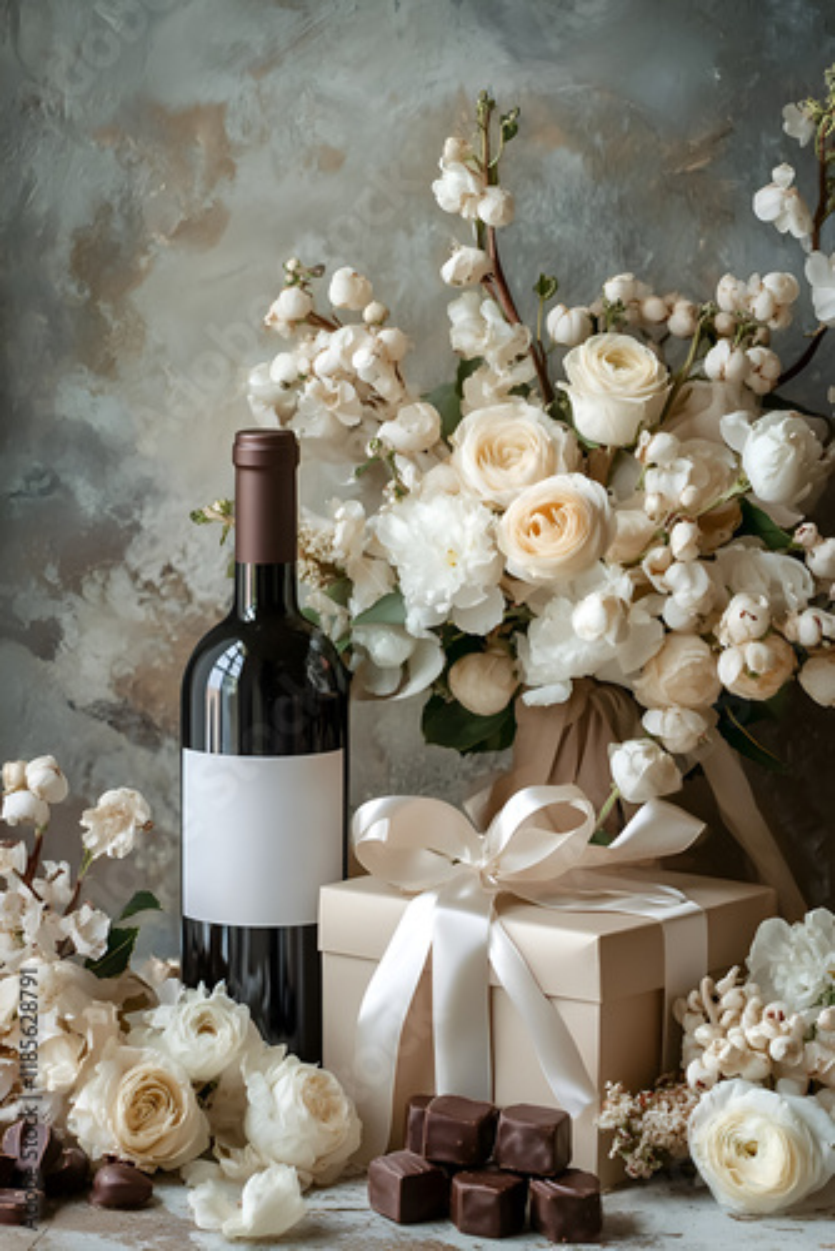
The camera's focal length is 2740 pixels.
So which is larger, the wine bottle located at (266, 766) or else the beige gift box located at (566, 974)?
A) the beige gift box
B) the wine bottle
B) the wine bottle

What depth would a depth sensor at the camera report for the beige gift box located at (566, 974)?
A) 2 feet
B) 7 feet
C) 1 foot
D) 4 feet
D) 4 feet

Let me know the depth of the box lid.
4 feet

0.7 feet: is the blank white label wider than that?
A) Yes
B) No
B) No

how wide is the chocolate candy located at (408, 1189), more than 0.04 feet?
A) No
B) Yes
B) Yes

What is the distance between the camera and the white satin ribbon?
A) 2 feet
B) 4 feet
B) 4 feet

